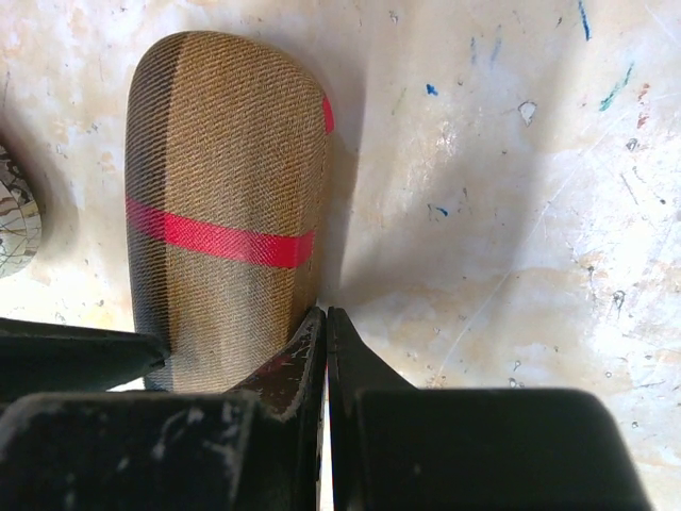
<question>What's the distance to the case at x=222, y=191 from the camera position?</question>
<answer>Around 110 millimetres</answer>
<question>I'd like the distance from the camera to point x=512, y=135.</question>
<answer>Around 110 millimetres</answer>
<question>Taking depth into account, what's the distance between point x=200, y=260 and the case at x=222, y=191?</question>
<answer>Around 22 millimetres</answer>
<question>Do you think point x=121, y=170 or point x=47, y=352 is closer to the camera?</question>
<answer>Point x=47, y=352</answer>
